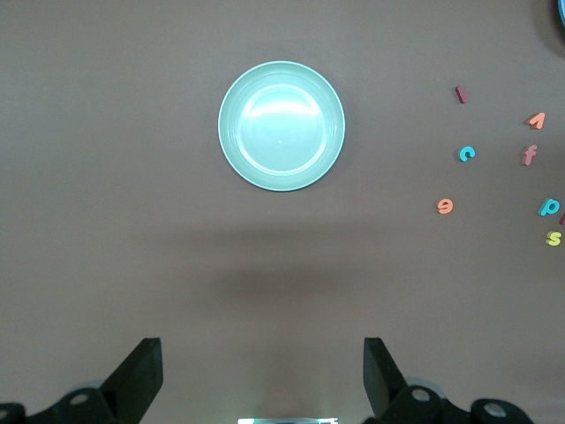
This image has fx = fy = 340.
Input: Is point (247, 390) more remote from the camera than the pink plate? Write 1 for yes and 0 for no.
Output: no pink plate in this image
